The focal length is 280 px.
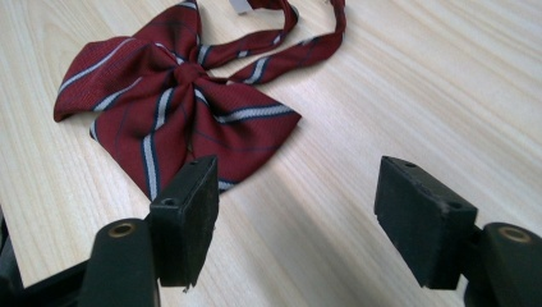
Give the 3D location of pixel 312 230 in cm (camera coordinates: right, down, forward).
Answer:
(1.9, 3.5, 12.4)

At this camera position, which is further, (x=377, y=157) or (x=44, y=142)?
(x=44, y=142)

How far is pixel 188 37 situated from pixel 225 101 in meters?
0.056

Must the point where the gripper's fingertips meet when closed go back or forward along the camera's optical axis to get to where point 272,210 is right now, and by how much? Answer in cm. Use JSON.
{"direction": "forward", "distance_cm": 1.9}

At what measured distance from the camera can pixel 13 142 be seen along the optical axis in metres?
0.172

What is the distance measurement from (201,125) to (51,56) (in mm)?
138

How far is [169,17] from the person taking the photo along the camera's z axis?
181 mm

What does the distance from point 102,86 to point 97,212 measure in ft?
0.235

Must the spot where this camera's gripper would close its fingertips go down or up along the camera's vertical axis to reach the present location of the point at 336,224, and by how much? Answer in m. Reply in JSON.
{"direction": "down", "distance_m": 0.025}

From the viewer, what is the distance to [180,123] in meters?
0.147

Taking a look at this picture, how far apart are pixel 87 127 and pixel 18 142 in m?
0.047

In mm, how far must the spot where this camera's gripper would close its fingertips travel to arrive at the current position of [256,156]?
32

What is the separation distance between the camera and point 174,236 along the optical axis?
0.212 feet

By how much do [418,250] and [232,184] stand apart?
3.47 inches

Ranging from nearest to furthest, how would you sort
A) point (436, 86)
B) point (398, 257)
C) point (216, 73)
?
1. point (398, 257)
2. point (436, 86)
3. point (216, 73)

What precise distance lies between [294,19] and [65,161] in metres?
0.159

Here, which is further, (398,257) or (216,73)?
(216,73)

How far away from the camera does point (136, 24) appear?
0.631 ft

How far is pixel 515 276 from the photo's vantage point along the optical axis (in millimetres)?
49

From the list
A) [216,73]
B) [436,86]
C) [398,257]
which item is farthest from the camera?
[216,73]

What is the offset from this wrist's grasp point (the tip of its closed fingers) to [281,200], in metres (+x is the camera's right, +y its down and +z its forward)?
(-0.004, 0.016, 0.020)

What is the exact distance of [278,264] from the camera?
122 mm

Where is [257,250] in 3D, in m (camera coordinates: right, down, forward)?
(-0.006, 0.044, 0.126)

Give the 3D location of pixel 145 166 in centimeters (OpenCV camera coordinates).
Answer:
(-6.5, 0.7, 14.4)

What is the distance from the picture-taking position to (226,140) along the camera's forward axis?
0.145 metres

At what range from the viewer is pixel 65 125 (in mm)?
170

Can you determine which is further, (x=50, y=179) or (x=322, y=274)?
(x=50, y=179)
